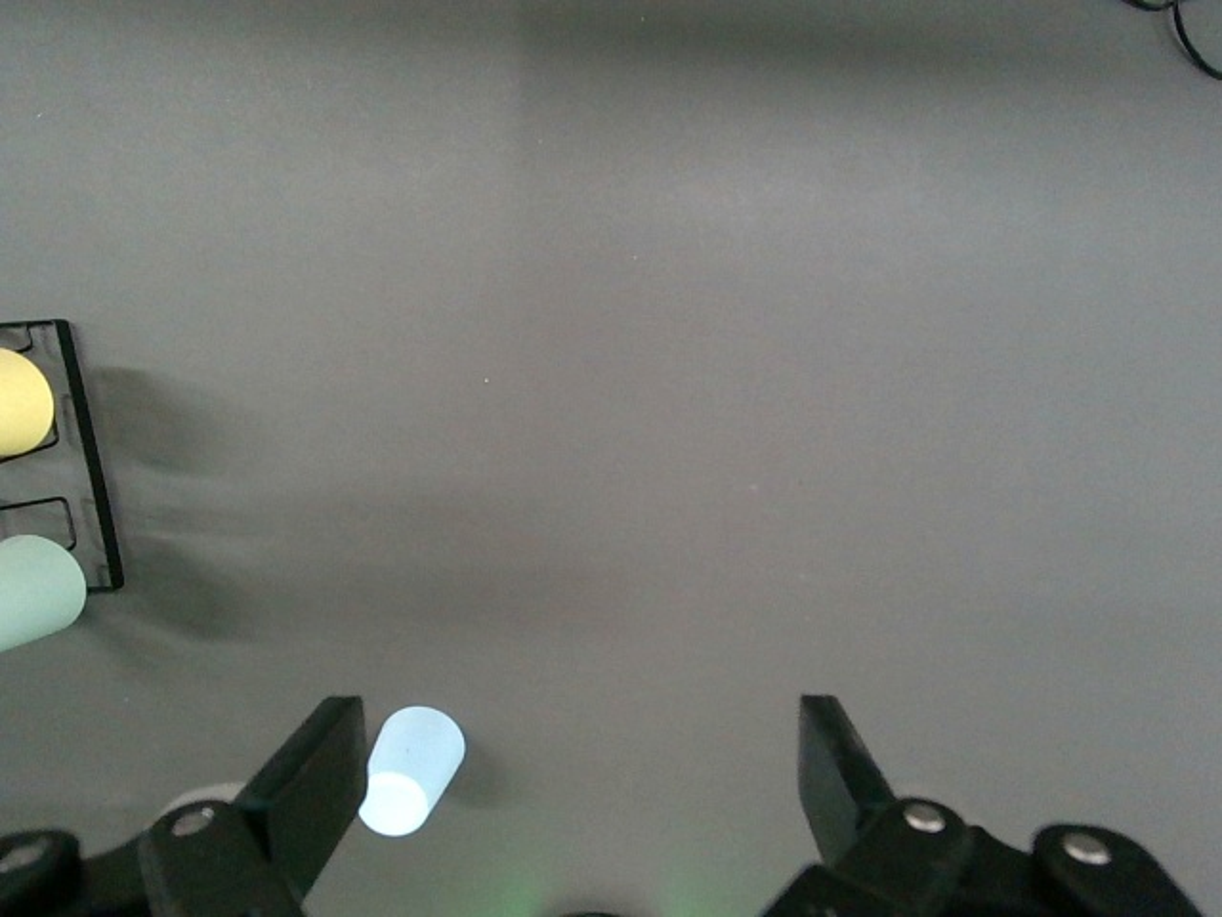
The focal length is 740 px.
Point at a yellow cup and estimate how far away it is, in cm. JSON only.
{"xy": [27, 402], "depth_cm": 52.5}
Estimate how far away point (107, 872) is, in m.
0.102
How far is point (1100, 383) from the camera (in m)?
0.567
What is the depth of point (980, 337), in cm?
56.1
